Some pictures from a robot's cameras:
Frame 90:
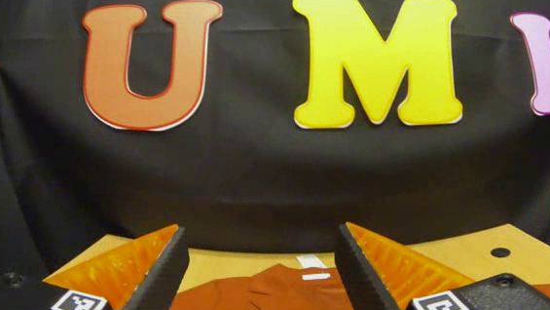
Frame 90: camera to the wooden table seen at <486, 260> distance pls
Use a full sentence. The wooden table seen at <486, 260> appears at a camera distance of 0.576 metres.
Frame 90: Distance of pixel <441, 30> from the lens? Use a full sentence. The camera sees pixel <441, 30> at a depth of 0.557 metres.
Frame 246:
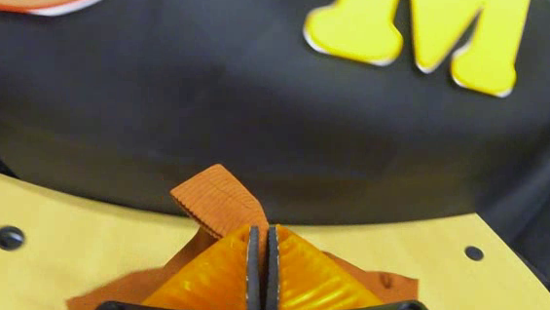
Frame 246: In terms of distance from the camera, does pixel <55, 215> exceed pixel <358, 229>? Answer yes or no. no
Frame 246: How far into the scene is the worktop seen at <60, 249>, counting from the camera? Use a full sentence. From the lens, the worktop seen at <60, 249> is about 0.346 metres away.
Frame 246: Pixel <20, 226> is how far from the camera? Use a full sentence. Seen from the camera, pixel <20, 226> lies at a depth of 0.345 metres.
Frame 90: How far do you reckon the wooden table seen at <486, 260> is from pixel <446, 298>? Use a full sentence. In the real scene, the wooden table seen at <486, 260> and pixel <446, 298> are separated by 0.717 metres, point to point.
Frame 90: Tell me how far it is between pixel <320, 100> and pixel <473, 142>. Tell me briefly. Straight-line distance, pixel <320, 100> to pixel <473, 142>: 0.367 metres.
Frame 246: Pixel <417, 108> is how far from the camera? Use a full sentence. The camera is separated from pixel <417, 108> by 0.394 metres.
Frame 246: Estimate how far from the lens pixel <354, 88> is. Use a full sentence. Measured from the camera, pixel <354, 88> is 0.373 metres away.
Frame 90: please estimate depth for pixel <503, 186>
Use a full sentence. Seen from the camera, pixel <503, 186> lies at a depth of 0.649 metres.
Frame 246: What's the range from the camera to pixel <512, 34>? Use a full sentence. The distance between the camera and pixel <512, 34> comes out to 0.336 metres.
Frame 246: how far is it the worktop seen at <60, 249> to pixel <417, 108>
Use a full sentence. Taking depth into account, the worktop seen at <60, 249> and pixel <417, 108> are 0.549 metres apart.
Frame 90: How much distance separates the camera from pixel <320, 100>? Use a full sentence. The camera sees pixel <320, 100> at a depth of 0.602 metres.
